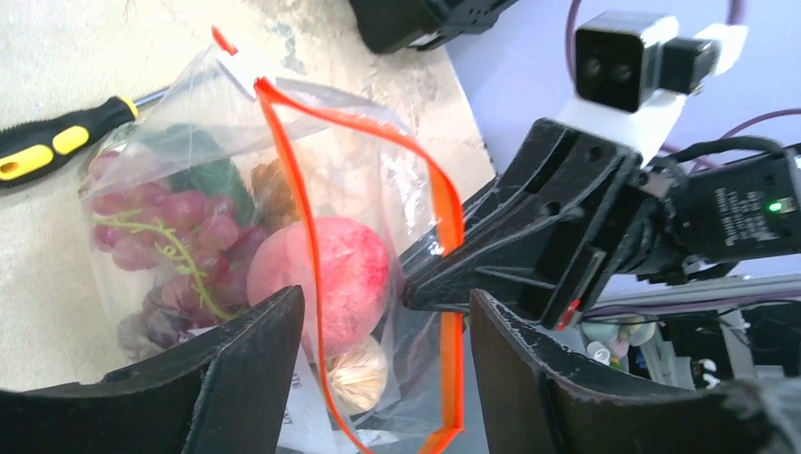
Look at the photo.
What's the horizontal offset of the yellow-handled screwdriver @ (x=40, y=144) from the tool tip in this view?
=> 0.209 meters left
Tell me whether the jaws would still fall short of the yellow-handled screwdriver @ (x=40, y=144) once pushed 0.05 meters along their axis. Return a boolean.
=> True
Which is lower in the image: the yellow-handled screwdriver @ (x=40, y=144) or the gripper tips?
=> The gripper tips
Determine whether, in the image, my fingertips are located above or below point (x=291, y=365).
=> Above
